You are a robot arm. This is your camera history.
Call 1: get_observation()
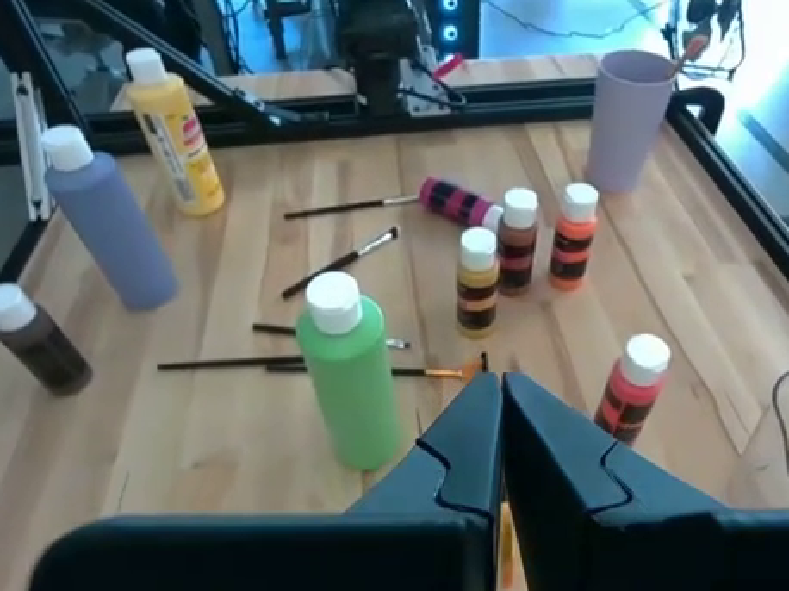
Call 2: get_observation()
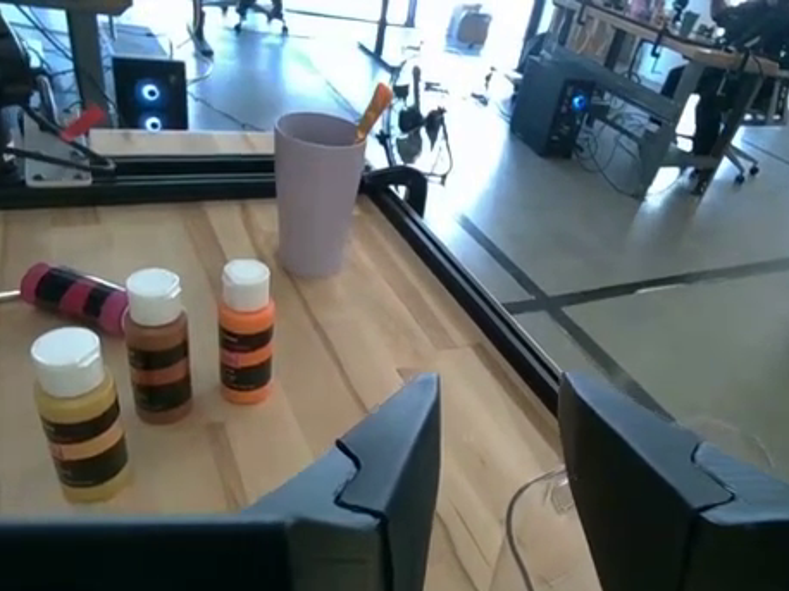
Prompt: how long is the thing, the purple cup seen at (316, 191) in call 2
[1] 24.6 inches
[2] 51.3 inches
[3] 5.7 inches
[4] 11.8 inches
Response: [3] 5.7 inches

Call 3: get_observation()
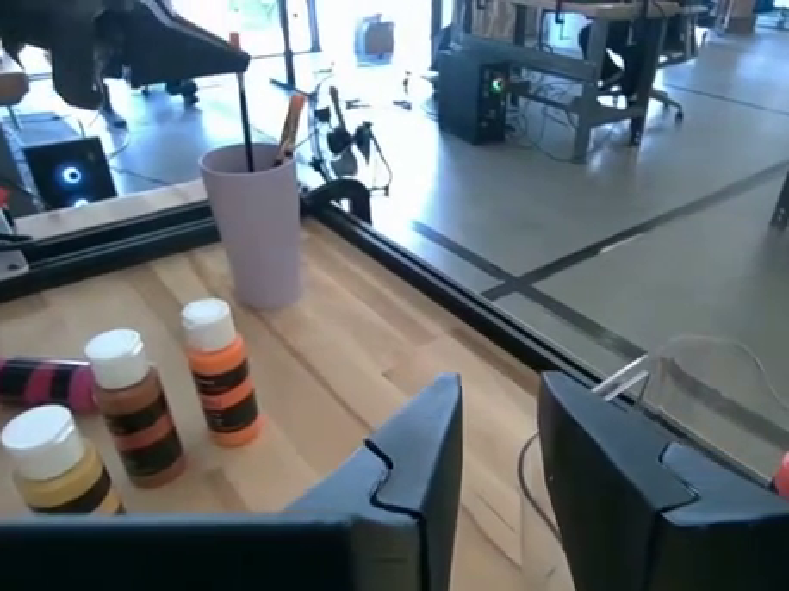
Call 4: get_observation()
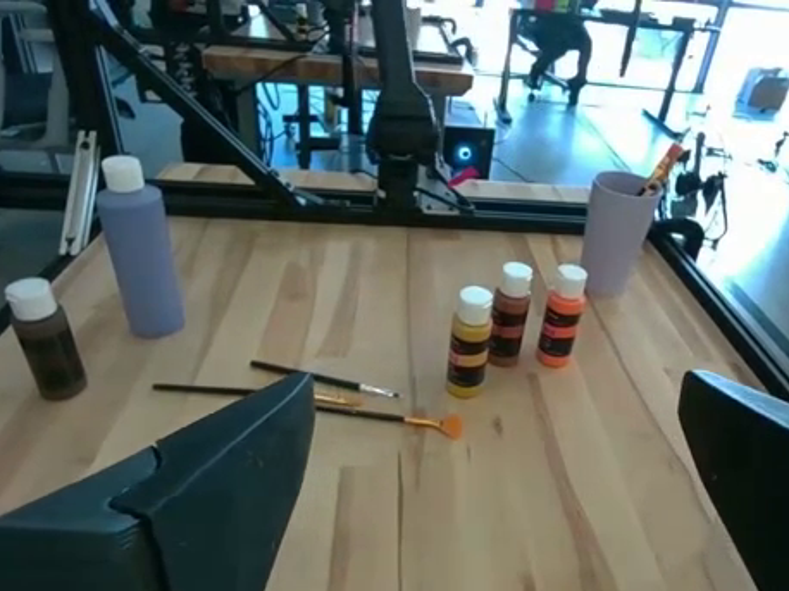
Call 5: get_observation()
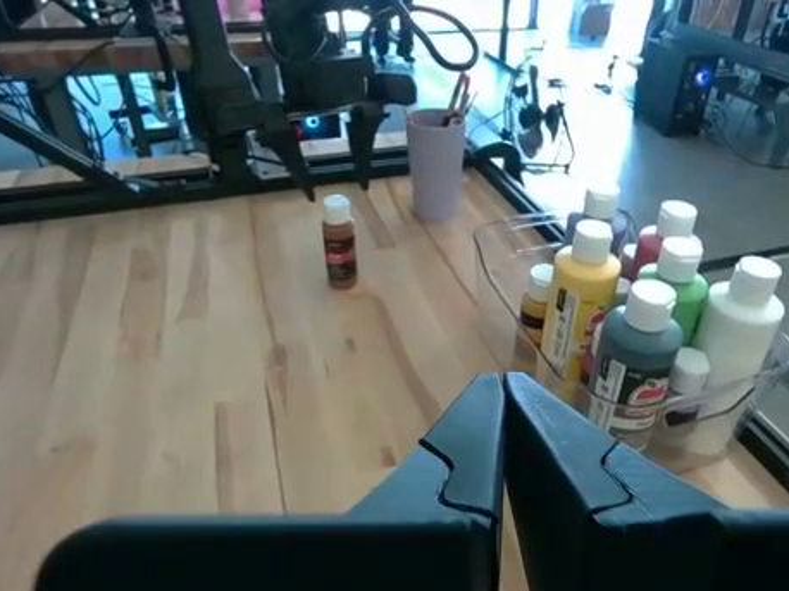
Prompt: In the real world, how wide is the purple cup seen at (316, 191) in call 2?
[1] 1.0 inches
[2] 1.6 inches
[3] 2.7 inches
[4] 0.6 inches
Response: [3] 2.7 inches

